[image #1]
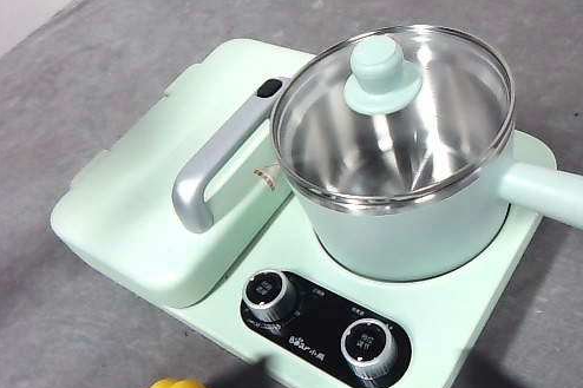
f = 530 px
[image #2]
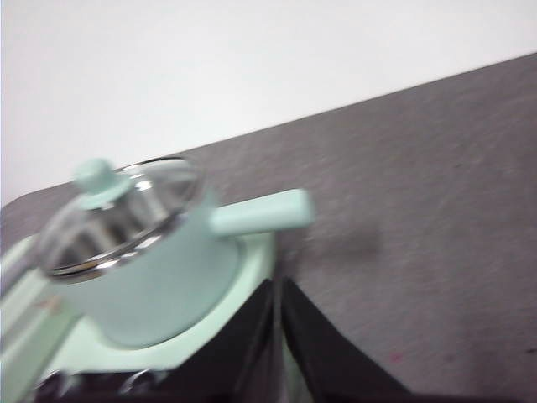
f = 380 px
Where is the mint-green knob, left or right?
left
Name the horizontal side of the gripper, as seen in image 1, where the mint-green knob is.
right
